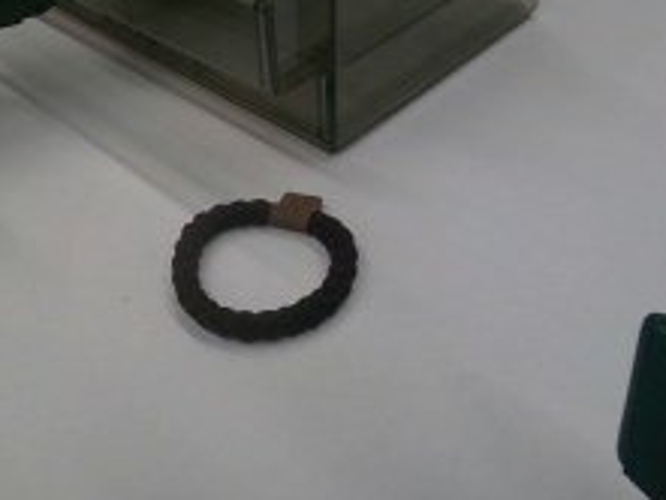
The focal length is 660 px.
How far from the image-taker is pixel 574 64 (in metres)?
0.290

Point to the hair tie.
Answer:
(266, 269)

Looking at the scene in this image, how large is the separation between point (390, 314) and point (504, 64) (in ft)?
0.476

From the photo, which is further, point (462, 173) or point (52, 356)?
point (462, 173)

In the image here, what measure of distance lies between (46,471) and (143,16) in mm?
194

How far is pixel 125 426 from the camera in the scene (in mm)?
171

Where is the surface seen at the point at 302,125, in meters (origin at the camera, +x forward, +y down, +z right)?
(0.252, -0.047, -0.012)

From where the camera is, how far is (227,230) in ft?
0.729

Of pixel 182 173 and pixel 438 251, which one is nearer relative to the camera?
pixel 438 251

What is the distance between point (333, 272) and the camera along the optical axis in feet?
0.663

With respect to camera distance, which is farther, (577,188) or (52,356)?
(577,188)

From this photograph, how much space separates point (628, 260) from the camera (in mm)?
214

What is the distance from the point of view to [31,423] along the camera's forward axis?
0.171 meters

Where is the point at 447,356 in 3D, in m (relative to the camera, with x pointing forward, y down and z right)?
(0.188, 0.030, 0.031)

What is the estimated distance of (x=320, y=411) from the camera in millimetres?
175

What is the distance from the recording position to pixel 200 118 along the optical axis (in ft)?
0.887

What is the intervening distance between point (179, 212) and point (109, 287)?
0.130 ft

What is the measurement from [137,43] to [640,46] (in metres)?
0.219
